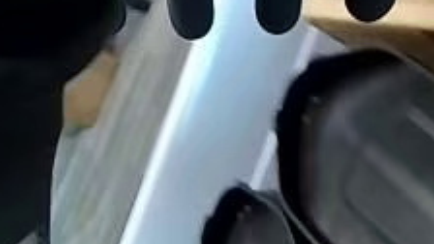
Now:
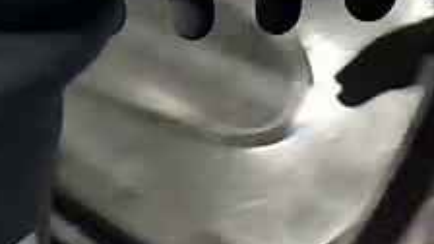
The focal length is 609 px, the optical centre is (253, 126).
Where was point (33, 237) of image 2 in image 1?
on the gripper
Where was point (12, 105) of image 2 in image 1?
on the gripper
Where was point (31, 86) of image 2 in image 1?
on the gripper
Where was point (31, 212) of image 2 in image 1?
on the gripper
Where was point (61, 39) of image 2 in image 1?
on the gripper
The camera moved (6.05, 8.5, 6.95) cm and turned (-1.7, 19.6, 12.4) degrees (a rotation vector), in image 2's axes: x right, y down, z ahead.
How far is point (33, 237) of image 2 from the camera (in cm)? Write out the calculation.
In image 1: it moves with the camera, so can't triangulate
Depth by eye ≈ 7.9 cm
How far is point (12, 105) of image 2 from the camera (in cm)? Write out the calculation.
In image 1: it moves with the camera, so can't triangulate
Depth by eye ≈ 6.2 cm
